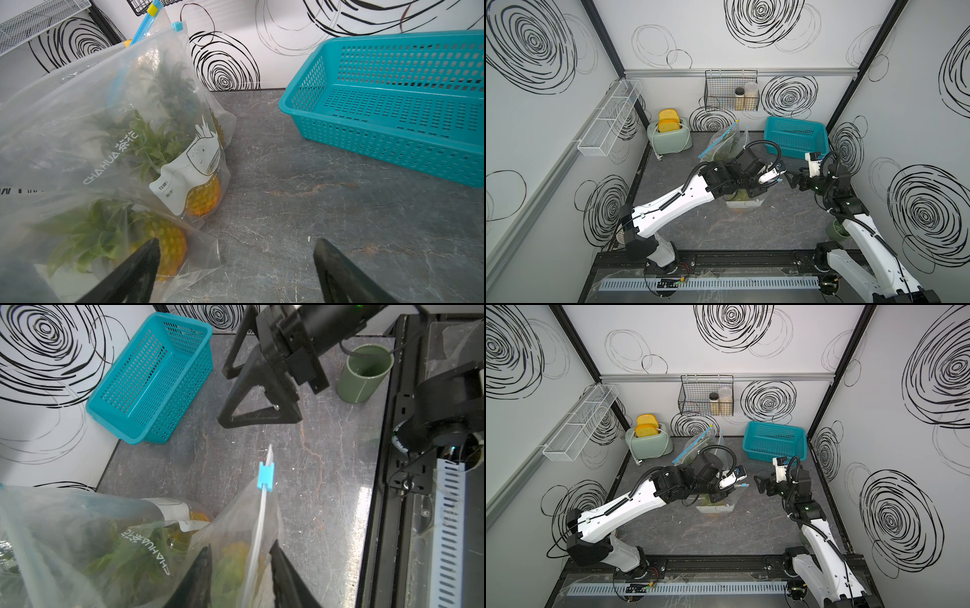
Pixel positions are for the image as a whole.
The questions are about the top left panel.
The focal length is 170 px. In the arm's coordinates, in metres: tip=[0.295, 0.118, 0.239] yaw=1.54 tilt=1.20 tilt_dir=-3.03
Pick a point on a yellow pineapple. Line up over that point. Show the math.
Yellow pineapple: pixel (167, 244)
Spot straight below the gripper: (288, 287)
Offset right in the picture ≈ -0.171 m
Offset up in the picture ≈ 0.047 m
Picture right, in the arm's axes = (cos(yaw), sin(yaw)) = (cos(1.54), sin(1.54)) = (0.031, 1.000)
Picture up, in the arm's axes = (-sin(yaw), cos(yaw)) = (-1.000, 0.031)
Move = offset right × picture right + offset up × picture up = -0.171 × (0.031, 1.000) + 0.047 × (-1.000, 0.031) = (-0.052, -0.170) m
Goal = tip + move = (0.295, 0.118) + (-0.052, -0.170) = (0.243, -0.052) m
Distance to move = √((-0.052)² + (-0.170)²) = 0.178 m
Lined up before moving (within 0.02 m)? 0.178 ≥ 0.02, so no
